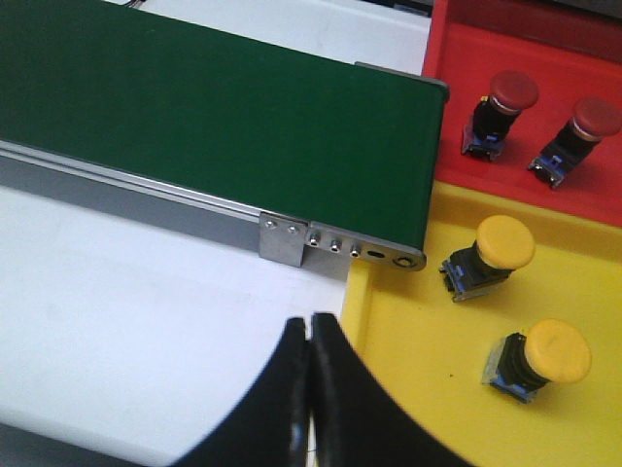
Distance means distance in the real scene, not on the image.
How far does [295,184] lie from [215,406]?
156 mm

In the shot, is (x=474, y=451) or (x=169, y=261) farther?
(x=169, y=261)

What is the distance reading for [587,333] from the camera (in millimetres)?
361

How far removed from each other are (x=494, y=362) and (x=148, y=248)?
26.3 centimetres

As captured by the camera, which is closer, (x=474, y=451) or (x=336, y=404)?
(x=336, y=404)

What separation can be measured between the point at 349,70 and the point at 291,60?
0.152 ft

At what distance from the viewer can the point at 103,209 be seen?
379mm

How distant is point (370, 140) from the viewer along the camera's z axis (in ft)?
1.135

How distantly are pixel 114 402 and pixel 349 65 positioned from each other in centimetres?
29.4

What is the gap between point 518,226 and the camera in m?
0.314

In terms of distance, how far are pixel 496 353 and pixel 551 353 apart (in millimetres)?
58

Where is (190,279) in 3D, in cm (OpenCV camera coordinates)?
(-8.8, 4.3, 35.7)

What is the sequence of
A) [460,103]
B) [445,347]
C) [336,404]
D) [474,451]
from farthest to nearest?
[460,103] > [445,347] > [474,451] > [336,404]

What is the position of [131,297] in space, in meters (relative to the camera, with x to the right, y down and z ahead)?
(-0.127, 0.054, 0.347)

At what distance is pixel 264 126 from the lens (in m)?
0.344

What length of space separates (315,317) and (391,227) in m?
0.203

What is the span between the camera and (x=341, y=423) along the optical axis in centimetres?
7.2

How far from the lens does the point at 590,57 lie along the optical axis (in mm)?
514

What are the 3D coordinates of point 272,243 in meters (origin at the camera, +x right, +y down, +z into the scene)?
(-0.025, 0.015, 0.345)

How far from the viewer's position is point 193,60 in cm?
36.7

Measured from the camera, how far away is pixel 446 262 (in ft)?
1.175

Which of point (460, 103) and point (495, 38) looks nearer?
point (460, 103)

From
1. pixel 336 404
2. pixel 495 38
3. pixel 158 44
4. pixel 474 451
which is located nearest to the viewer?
pixel 336 404
